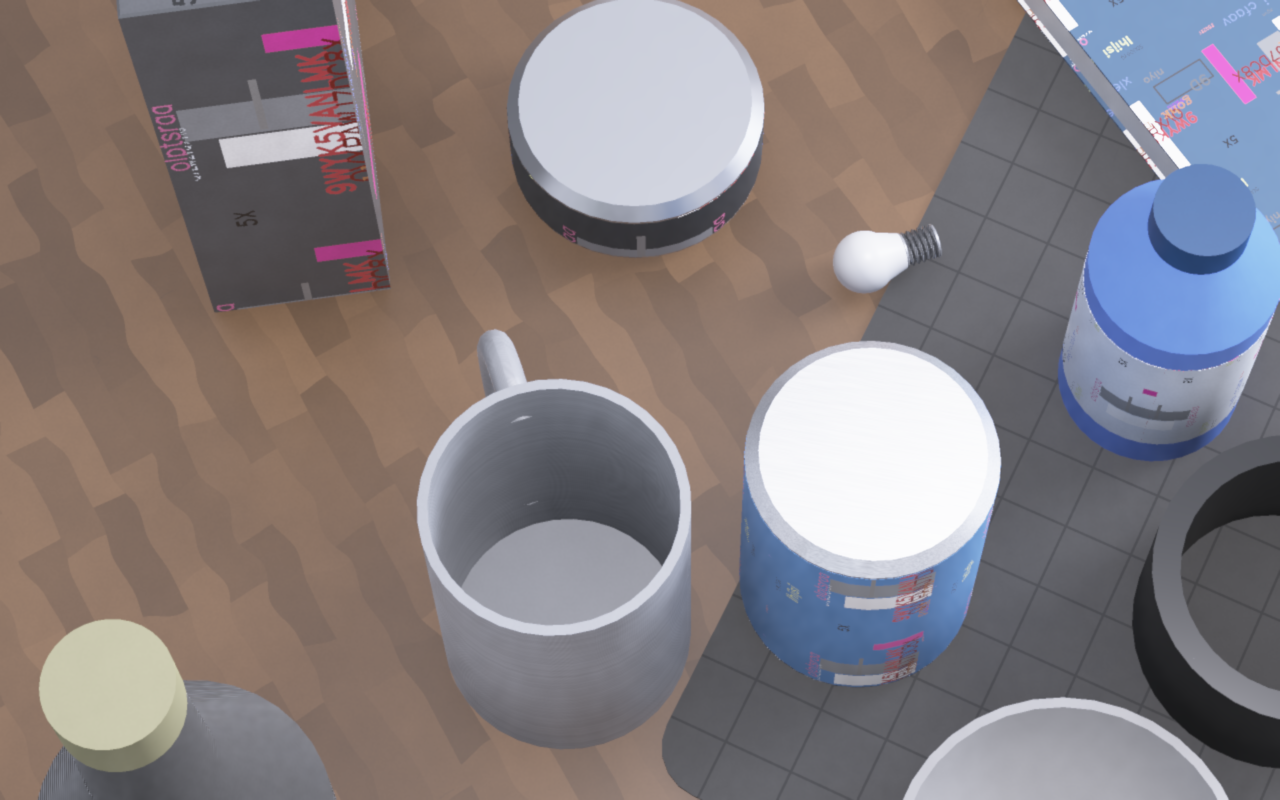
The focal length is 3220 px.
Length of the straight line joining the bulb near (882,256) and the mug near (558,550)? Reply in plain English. The real-world distance between the bulb near (882,256) and the mug near (558,550) is approximately 5.7 inches.
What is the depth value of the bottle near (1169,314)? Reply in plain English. The depth of the bottle near (1169,314) is 37.7 inches.
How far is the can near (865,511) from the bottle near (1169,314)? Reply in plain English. The vector from the can near (865,511) to the bottle near (1169,314) has a length of 4.5 inches.
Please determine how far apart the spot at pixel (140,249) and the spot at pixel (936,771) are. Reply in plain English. The distance of the spot at pixel (140,249) from the spot at pixel (936,771) is about 12.7 inches.
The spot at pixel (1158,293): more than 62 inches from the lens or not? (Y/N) N
